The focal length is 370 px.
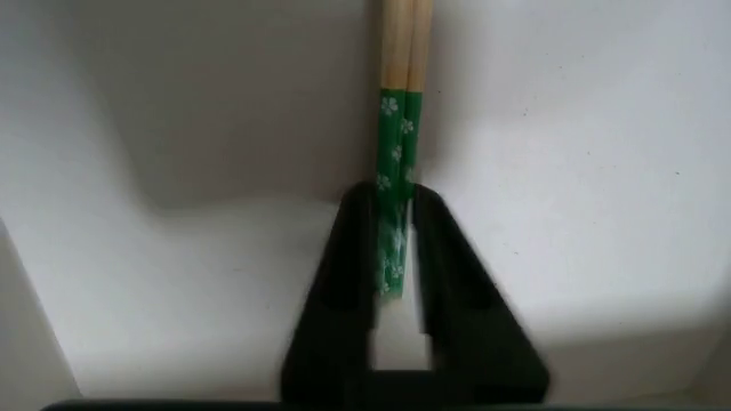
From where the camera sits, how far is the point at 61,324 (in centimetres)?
13.2

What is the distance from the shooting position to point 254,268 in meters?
0.141

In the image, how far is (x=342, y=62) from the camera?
0.114 m

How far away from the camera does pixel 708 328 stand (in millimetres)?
203

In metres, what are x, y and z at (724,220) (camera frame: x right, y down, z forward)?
(0.166, 0.007, 0.170)

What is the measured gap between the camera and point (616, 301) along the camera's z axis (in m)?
0.183

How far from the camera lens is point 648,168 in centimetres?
15.0

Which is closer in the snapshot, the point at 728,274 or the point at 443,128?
the point at 443,128

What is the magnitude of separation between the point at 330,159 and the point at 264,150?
0.022 meters

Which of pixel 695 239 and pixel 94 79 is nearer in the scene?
pixel 94 79

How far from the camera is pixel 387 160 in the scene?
0.117m

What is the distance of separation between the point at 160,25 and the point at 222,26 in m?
0.016

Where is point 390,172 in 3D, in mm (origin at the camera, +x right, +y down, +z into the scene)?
(8, -10, 118)

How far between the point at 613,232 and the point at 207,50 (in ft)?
0.574

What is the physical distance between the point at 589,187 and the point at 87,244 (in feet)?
0.609

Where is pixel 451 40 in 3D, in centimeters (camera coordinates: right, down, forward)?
(2.7, -5.1, 11.5)

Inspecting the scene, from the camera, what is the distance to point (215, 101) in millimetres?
112

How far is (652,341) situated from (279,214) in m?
0.211

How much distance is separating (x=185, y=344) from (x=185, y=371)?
15 millimetres

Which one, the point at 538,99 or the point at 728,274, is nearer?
the point at 538,99

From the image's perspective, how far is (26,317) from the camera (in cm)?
12.1
